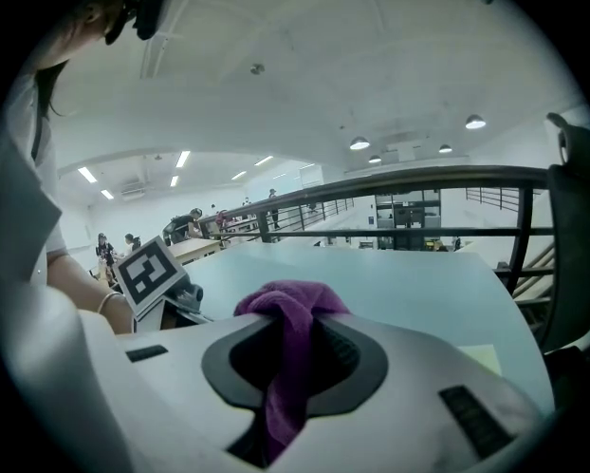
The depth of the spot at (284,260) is 55.5 centimetres.
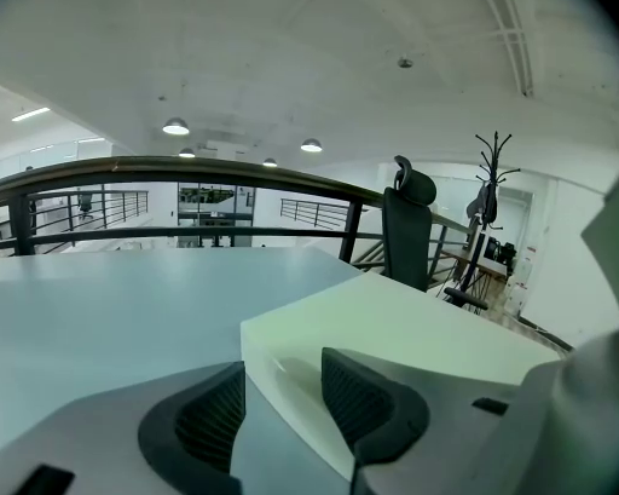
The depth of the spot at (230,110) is 383.8 centimetres.
